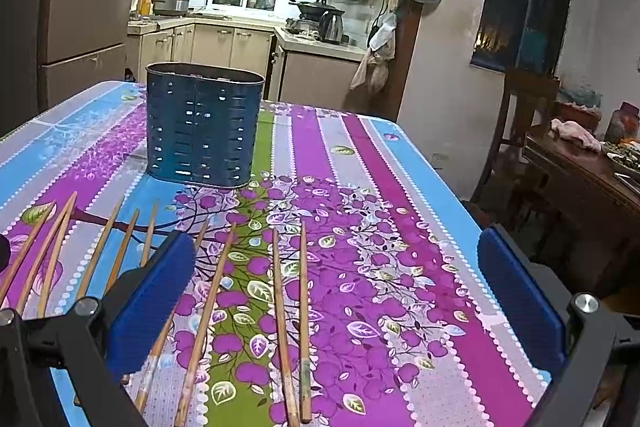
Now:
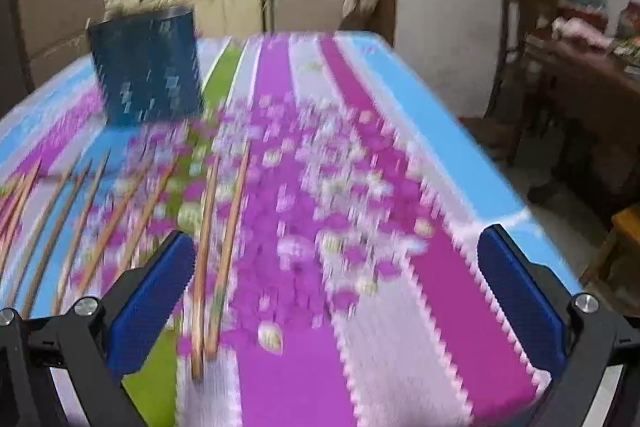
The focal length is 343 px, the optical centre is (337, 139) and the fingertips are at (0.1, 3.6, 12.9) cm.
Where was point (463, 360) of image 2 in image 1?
[497, 418]
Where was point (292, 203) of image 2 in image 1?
[353, 289]
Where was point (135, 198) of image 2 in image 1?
[197, 263]
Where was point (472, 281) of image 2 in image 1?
[500, 357]
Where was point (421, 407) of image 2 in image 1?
out of view
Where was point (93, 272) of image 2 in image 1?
[165, 337]
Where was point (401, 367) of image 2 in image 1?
[456, 423]
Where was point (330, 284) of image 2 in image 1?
[395, 360]
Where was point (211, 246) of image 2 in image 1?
[287, 321]
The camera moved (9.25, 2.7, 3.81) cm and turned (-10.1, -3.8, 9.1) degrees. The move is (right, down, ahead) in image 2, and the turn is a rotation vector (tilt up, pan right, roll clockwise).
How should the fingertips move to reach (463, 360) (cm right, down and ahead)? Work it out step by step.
In image 1: (497, 418)
Lens distortion: too large to triangulate
Depth: about 16.3 cm
Right of the camera: about 7.5 cm
Down from the camera: about 13.2 cm
Offset = (right, down, depth) - fingertips = (7.5, 13.2, 16.3) - (0.1, 3.6, 12.9) = (7.4, 9.6, 3.4) cm
Between the fingers? no
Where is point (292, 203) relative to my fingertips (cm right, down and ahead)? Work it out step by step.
In image 1: (353, 289)
Lens distortion: small
With the camera's turn undone = (353, 289) rotated by (10.1, 3.8, -9.1) degrees = (392, 217)
Shift in x = 392 - 292 = 100 px
Pixels from centre = 392 - 337 = 55 px
Depth = (focal length * move right - pixels from centre * move ahead) / shift = (343 * 9.25 - 55 * 3.81) / 100 = (3172.75 - 209.55) / 100 = 2963.2 / 100 = 29.6 cm
Right of the camera: about -4.0 cm
Down from the camera: about 5.7 cm
Offset = (right, down, depth) - fingertips = (-4.0, 5.7, 29.6) - (0.1, 3.6, 12.9) = (-4.1, 2.1, 16.7) cm
Between the fingers? no
